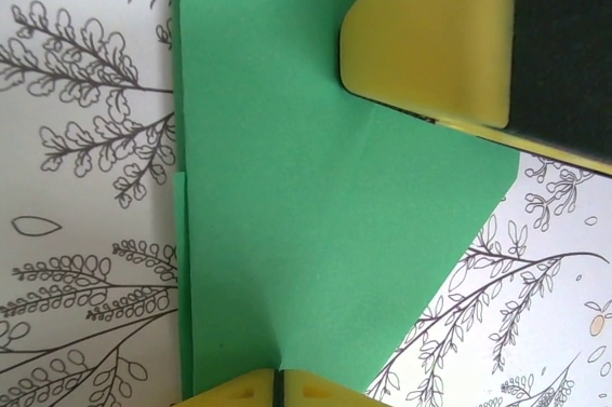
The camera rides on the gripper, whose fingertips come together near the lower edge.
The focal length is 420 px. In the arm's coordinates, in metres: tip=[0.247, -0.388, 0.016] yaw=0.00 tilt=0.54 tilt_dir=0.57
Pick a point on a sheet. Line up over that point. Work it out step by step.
Sheet: at (309, 214)
Going straight down, the gripper lands at: (273, 385)
Offset right in the image ≈ 0.008 m
Offset up in the image ≈ 0.039 m
Image right, in the arm's axes = (cos(yaw), sin(yaw)) = (cos(0.00), sin(0.00)) = (1.000, 0.000)
Image up, in the arm's axes = (-sin(yaw), cos(yaw)) = (0.000, 1.000)
Move = offset right × image right + offset up × image up = 0.008 × (1.000, 0.000) + 0.039 × (0.000, 1.000) = (0.008, 0.039) m
Target = tip + move = (0.247, -0.388) + (0.008, 0.039) = (0.255, -0.349) m
Distance to move = √(0.008² + 0.039²) = 0.040 m
Lined up before the move (within 0.02 m)? 0.040 ≥ 0.02, so no
